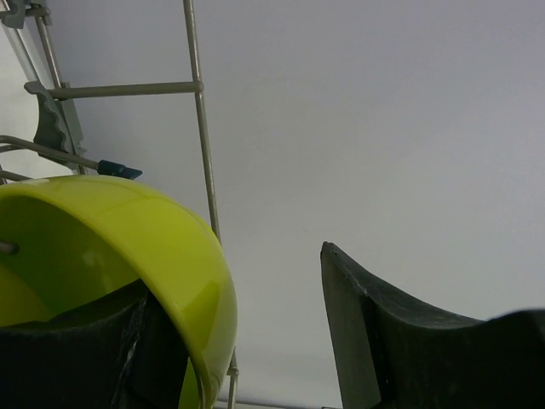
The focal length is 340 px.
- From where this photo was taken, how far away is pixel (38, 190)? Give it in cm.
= 9.2
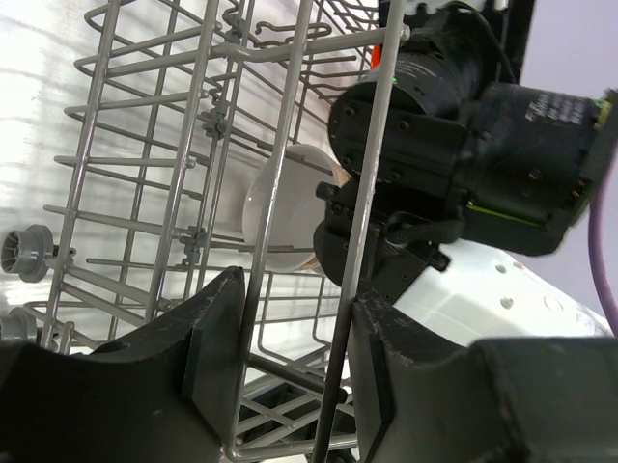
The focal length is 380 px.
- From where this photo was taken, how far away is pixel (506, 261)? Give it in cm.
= 22.2
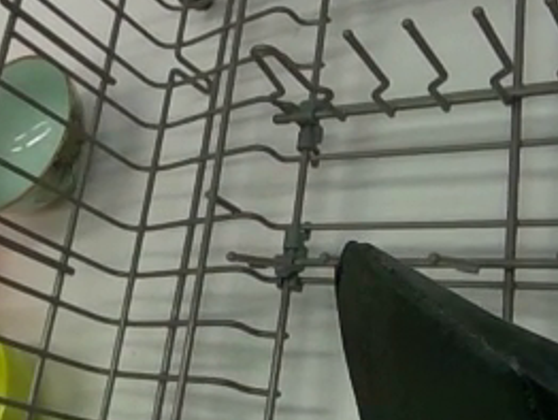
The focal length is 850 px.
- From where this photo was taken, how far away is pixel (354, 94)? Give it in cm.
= 49.6
